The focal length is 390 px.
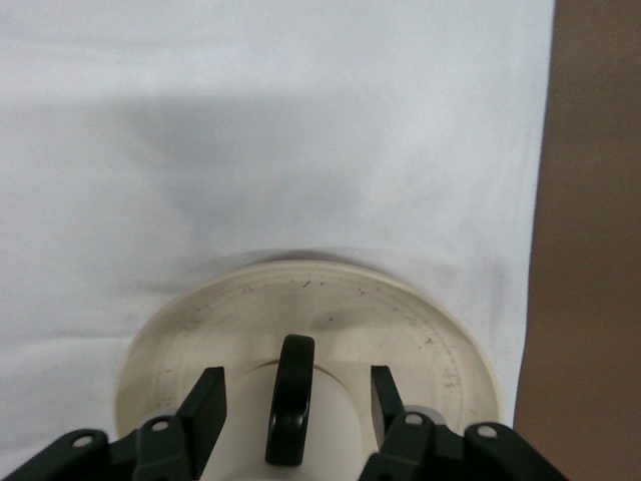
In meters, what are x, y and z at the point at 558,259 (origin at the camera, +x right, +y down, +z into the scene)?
(0.130, 0.009, 0.213)

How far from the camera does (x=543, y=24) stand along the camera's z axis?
0.557ft

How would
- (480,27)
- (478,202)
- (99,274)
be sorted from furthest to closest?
(99,274) > (478,202) > (480,27)

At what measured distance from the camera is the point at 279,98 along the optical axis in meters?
0.183

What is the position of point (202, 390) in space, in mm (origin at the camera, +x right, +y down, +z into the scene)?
(-42, 52, 136)

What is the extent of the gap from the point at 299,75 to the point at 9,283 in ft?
0.660

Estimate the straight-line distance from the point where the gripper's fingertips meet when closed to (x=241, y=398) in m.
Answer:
0.045

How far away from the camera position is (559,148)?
19.3cm

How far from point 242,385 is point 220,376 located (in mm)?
57

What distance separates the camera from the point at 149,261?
0.699 ft

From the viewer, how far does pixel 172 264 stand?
0.699 ft

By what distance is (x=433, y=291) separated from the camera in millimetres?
213

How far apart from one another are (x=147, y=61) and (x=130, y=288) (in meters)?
0.120

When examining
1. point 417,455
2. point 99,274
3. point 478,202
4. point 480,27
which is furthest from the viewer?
point 99,274

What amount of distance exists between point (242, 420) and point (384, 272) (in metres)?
0.102

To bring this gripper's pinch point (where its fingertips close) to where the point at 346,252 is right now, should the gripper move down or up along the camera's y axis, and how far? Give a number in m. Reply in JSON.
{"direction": "up", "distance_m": 0.055}

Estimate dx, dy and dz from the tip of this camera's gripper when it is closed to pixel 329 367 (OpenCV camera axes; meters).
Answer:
(0.014, 0.015, 0.068)

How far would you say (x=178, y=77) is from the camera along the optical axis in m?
0.181

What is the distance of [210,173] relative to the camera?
0.643 ft

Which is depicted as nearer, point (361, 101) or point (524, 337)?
point (361, 101)

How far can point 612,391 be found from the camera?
0.242m

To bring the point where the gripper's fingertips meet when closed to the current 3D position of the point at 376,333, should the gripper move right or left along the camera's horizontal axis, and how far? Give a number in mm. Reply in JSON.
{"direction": "right", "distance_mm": 41}

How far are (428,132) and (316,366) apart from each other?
0.145 m

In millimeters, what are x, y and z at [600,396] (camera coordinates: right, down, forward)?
(176, 98, 243)

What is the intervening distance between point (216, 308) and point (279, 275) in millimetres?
41

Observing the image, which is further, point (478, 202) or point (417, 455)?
point (478, 202)

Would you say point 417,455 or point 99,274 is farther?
point 99,274
